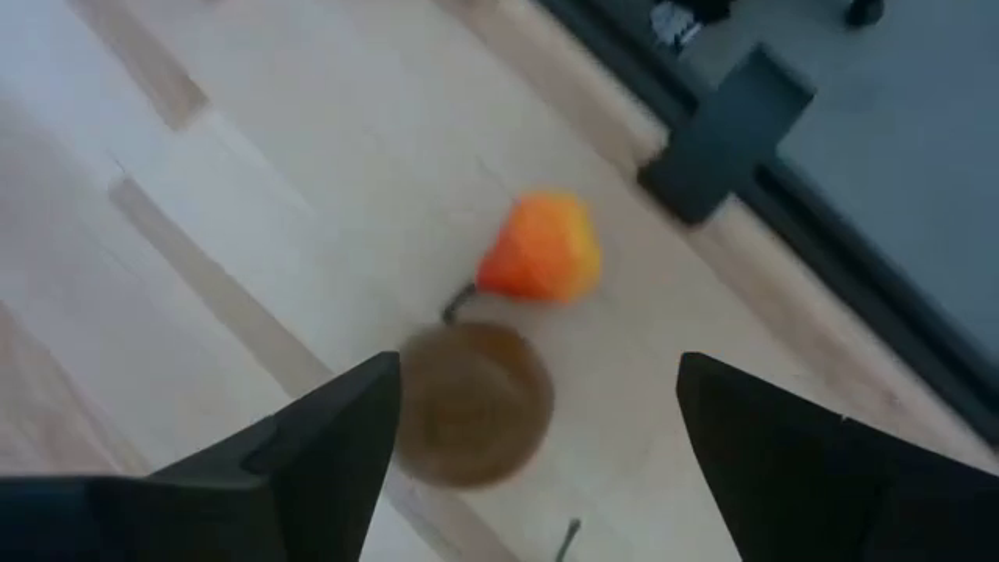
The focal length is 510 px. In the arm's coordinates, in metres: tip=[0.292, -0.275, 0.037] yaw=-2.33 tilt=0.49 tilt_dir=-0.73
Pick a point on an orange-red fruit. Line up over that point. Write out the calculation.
Orange-red fruit: at (539, 250)
Going straight down, the gripper lands at: (540, 370)
Error right in the image ≈ -0.001 m
Error up in the image ≈ 0.030 m
Image right, in the arm's axes = (cos(yaw), sin(yaw)) = (cos(-2.33), sin(-2.33)) = (-0.688, -0.725)
Image up, in the arm's axes = (-sin(yaw), cos(yaw)) = (0.725, -0.688)
Move = error right × image right + error up × image up = -0.001 × (-0.688, -0.725) + 0.030 × (0.725, -0.688) = (0.022, -0.020) m
Goal = tip + move = (0.292, -0.275) + (0.022, -0.020) = (0.314, -0.295) m
Distance to move = √(0.022² + (-0.020)²) = 0.030 m
Already lined up (within 0.02 m)? 0.030 ≥ 0.02, so no
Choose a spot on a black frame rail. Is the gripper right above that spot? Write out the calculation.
Black frame rail: at (734, 133)
Going straight down, the gripper lands at: (540, 370)
Error right in the image ≈ 0.058 m
Error up in the image ≈ 0.069 m
Image right, in the arm's axes = (cos(yaw), sin(yaw)) = (cos(-2.33), sin(-2.33)) = (-0.688, -0.725)
Image up, in the arm's axes = (-sin(yaw), cos(yaw)) = (0.725, -0.688)
Move = error right × image right + error up × image up = 0.058 × (-0.688, -0.725) + 0.069 × (0.725, -0.688) = (0.010, -0.090) m
Goal = tip + move = (0.292, -0.275) + (0.010, -0.090) = (0.302, -0.365) m
Distance to move = √(0.010² + (-0.090)²) = 0.091 m
Lined up (within 0.02 m)? 0.091 ≥ 0.02, so no
